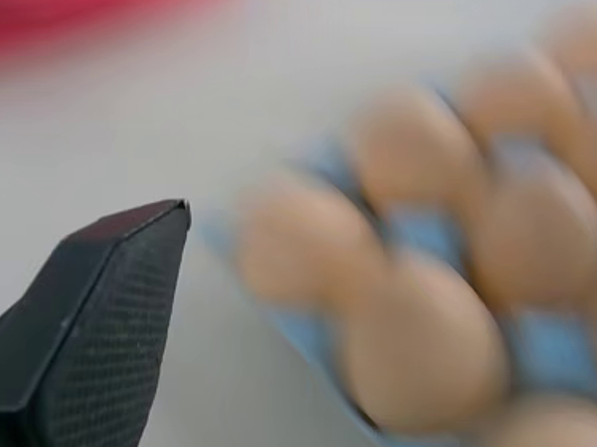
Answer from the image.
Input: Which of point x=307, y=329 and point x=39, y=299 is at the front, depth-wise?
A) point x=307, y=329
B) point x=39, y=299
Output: B
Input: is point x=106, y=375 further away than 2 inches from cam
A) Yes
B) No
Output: A
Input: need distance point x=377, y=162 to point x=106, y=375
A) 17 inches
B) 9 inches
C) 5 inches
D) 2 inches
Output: C
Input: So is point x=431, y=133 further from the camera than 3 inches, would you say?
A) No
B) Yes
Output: B
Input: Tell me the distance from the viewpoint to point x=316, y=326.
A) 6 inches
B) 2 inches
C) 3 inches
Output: A
